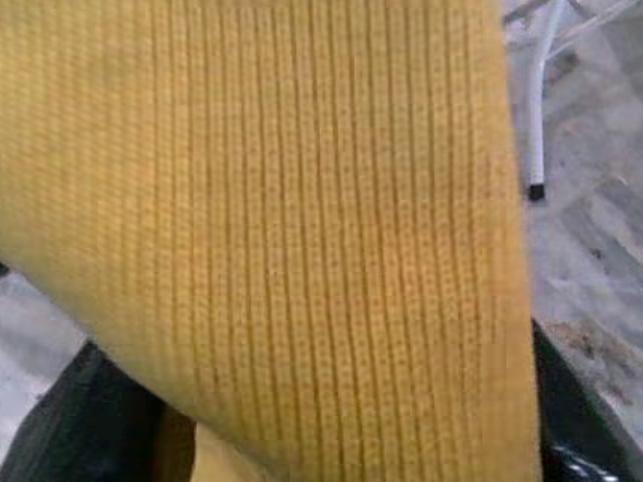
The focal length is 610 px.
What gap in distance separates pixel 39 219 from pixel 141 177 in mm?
12

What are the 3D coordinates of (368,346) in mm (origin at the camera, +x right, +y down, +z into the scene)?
(4, 10, 59)

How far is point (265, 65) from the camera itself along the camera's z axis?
61mm

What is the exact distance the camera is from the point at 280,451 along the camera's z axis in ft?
0.20

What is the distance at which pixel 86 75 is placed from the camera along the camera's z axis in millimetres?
61

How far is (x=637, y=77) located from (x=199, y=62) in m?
1.41

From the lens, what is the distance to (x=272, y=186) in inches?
2.37

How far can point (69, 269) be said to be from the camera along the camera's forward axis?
0.06 m

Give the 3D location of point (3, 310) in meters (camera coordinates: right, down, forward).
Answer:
(-0.402, 0.087, 0.753)

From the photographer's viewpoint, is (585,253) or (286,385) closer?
(286,385)

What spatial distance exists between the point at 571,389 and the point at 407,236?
25mm

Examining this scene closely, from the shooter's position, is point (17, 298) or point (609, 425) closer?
point (609, 425)

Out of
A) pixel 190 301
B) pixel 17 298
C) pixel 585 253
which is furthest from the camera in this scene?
pixel 585 253

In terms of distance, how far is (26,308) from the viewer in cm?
76.5

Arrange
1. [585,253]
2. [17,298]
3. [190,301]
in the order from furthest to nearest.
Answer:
[585,253], [17,298], [190,301]

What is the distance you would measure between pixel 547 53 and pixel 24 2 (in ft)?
3.52

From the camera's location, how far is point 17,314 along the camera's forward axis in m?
0.76

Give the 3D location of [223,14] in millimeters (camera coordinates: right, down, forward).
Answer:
(-10, -22, 61)

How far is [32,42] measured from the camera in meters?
0.06

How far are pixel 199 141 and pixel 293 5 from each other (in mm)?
16

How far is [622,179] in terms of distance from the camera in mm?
1163

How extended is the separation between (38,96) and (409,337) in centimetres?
4.4
